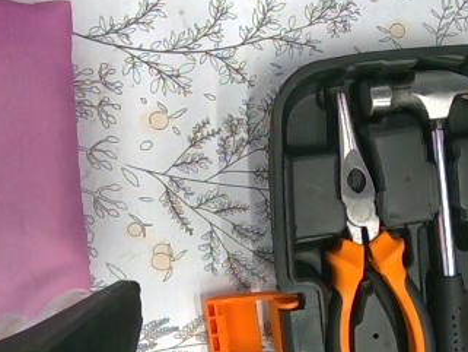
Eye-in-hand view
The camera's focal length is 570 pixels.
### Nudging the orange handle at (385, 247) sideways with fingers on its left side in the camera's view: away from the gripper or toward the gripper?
away from the gripper

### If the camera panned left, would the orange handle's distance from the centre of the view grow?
yes

